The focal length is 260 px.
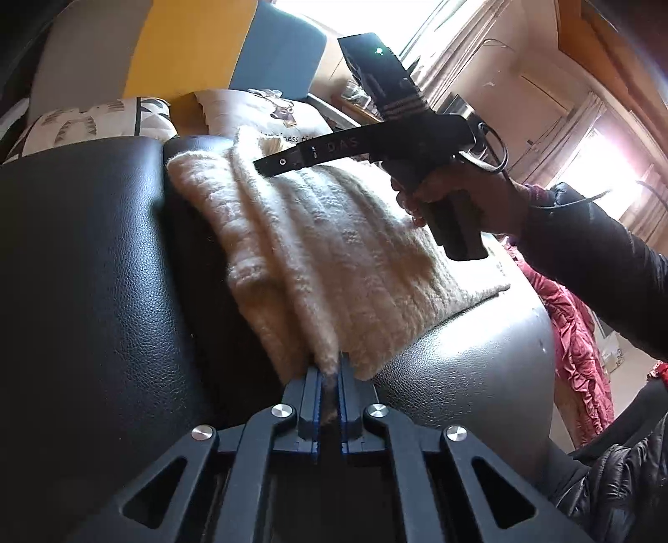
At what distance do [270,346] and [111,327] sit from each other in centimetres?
9.0

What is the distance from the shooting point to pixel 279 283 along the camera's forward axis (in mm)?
129

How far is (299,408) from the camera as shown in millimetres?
86

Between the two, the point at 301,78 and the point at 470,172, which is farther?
the point at 301,78

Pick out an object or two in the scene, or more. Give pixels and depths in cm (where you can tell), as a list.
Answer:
- black leather cushion (84, 272)
- cream knit sweater (334, 251): 15.8 cm

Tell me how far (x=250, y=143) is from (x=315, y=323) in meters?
0.183

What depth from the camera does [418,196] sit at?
190 mm

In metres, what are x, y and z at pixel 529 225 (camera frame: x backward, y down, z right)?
(-0.189, -0.065, 0.196)

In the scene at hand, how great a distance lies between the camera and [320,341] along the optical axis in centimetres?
11.7

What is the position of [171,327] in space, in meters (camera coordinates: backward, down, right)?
(-0.122, 0.019, -0.086)

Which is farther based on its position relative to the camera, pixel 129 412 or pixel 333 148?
pixel 333 148

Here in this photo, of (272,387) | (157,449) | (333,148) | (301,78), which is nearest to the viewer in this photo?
(157,449)

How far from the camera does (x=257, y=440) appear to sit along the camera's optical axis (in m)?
0.065

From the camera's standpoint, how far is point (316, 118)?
803 mm

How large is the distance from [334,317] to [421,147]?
0.412 ft

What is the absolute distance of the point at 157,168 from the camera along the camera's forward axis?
187mm

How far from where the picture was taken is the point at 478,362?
234mm

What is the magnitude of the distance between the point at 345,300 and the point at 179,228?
5.14 inches
